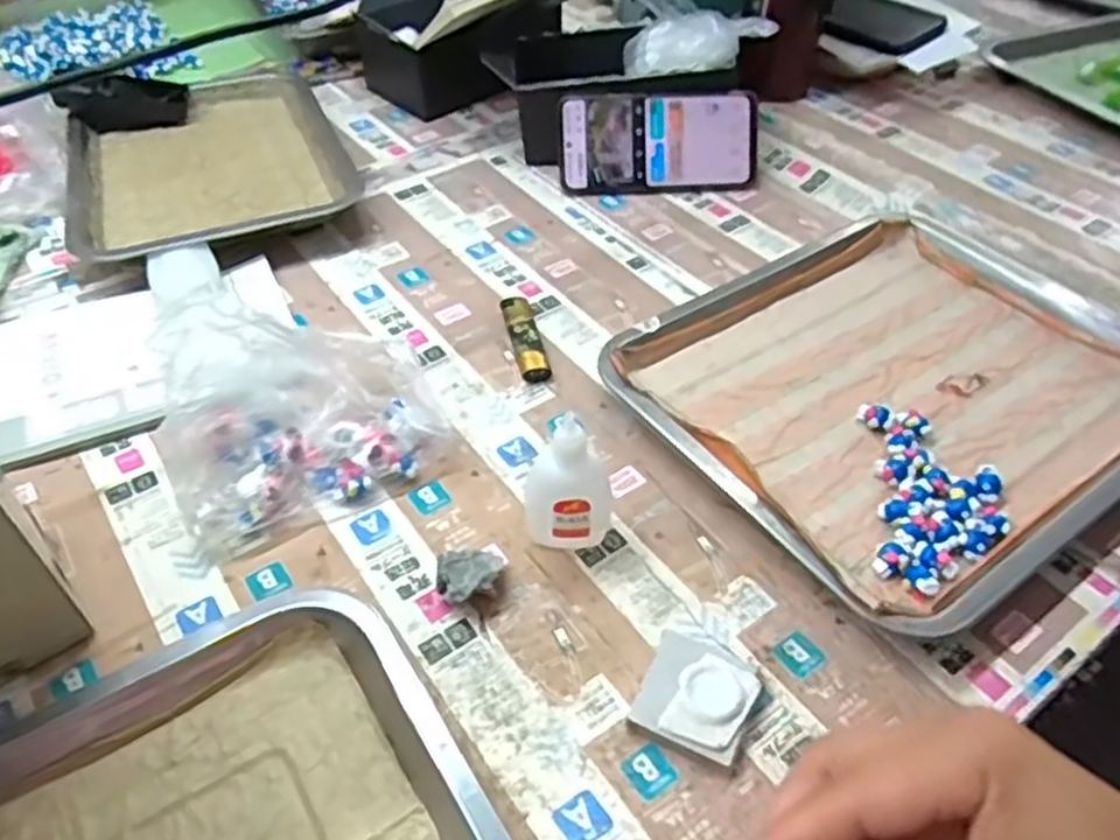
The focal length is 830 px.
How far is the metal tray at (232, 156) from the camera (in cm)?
72.2
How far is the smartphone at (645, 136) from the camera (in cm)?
70.7
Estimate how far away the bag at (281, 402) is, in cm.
46.4
